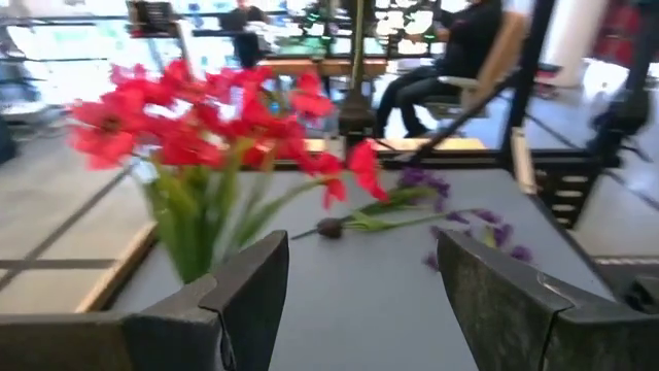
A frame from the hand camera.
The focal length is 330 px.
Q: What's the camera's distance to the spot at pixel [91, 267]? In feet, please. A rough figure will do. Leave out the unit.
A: 5
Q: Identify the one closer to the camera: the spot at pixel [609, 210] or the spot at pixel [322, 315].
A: spot at pixel [322, 315]
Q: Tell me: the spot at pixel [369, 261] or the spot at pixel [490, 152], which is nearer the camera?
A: spot at pixel [369, 261]
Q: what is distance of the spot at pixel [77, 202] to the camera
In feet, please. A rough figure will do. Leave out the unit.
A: 7
